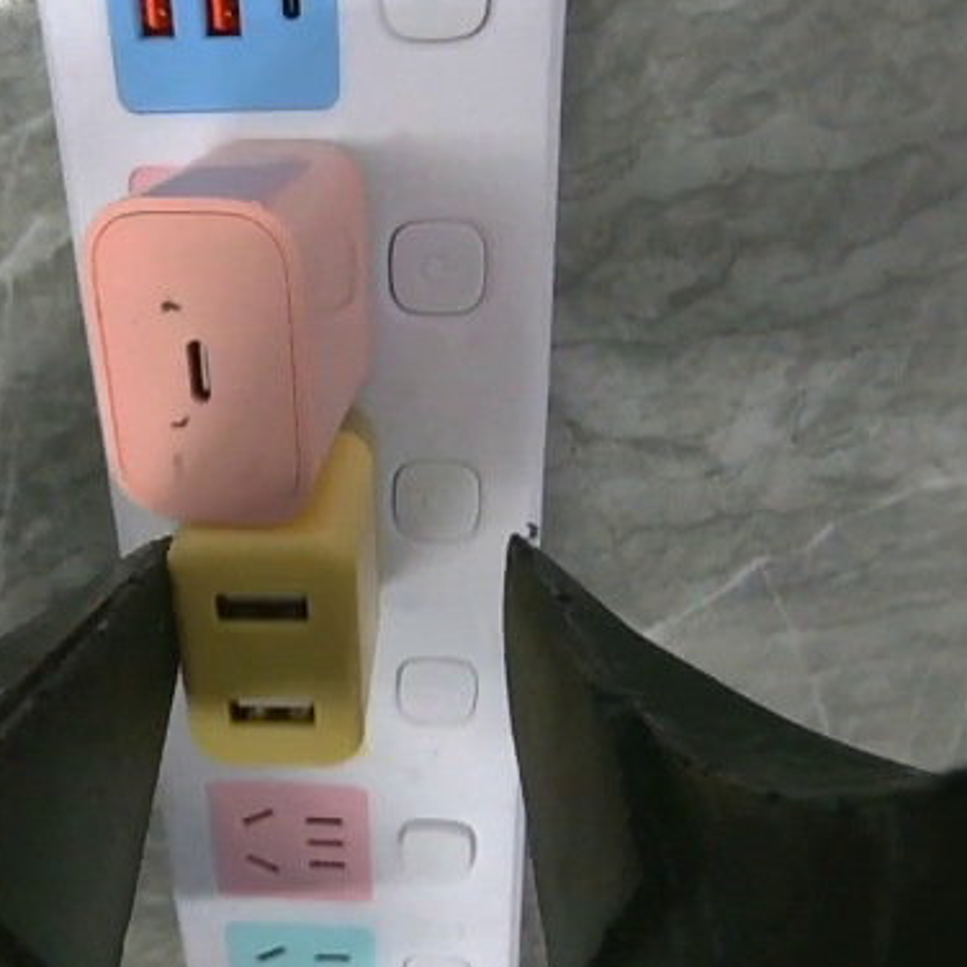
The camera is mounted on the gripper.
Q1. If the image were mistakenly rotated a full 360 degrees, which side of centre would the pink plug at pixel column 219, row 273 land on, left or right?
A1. left

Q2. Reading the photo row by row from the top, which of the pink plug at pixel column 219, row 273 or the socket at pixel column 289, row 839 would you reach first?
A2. the pink plug

